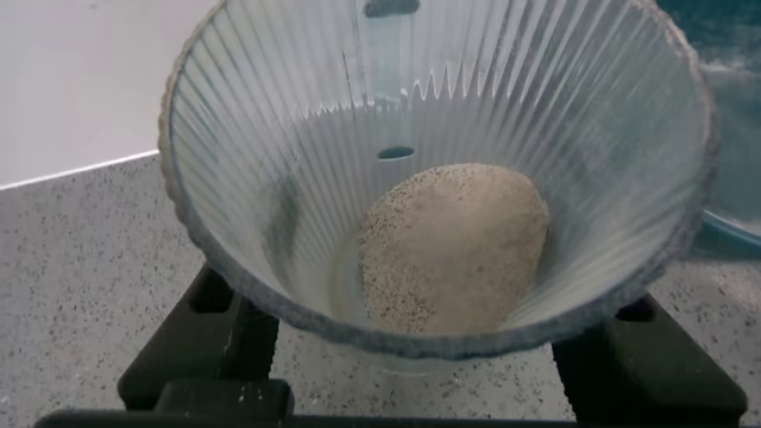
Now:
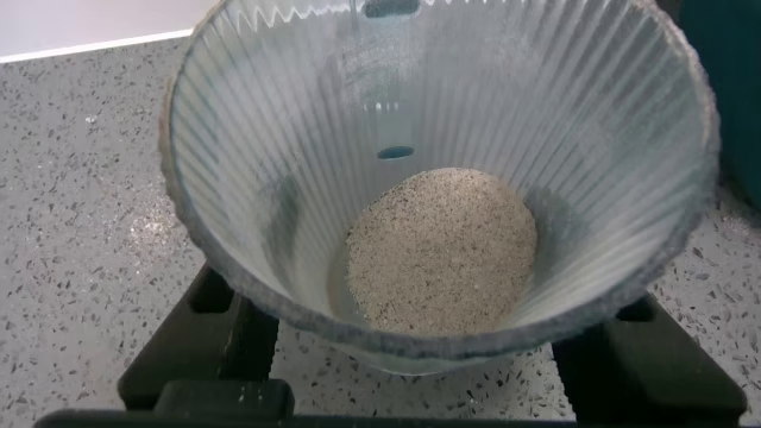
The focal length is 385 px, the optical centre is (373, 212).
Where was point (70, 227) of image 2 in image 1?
[171, 282]
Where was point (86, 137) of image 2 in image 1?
[173, 216]
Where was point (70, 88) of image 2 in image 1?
[158, 180]
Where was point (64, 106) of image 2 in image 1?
[155, 194]
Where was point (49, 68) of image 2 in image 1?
[141, 166]
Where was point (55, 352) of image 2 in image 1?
hidden
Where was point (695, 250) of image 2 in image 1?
hidden
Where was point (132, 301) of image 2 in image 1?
hidden
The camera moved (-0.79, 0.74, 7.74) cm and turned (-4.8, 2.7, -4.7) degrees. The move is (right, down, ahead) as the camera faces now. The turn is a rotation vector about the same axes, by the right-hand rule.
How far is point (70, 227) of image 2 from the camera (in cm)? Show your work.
In image 1: (171, 282)
Lens distortion: small
Without the rotation = (171, 282) rotated by (4.8, -2.7, 4.7) degrees = (146, 233)
Disparity in x = 146 - 70 = 76 px
Pixels from centre = 146 - 373 = -227 px
Depth = (focal length * move right - pixels from centre * move ahead) / disparity = (385 * (-0.79) - (-227) * 7.74) / 76 = (-304.15 - (-1756.98)) / 76 = 1452.83 / 76 = 19.1 cm
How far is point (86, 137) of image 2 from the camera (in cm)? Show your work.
In image 1: (173, 216)
Lens distortion: small
Without the rotation = (173, 216) rotated by (4.8, -2.7, 4.7) degrees = (150, 166)
Disparity in x = 150 - 86 = 64 px
Pixels from centre = 150 - 373 = -223 px
Depth = (focal length * move right - pixels from centre * move ahead) / disparity = (385 * (-0.79) - (-223) * 7.74) / 64 = (-304.15 - (-1726.02)) / 64 = 1421.87 / 64 = 22.2 cm
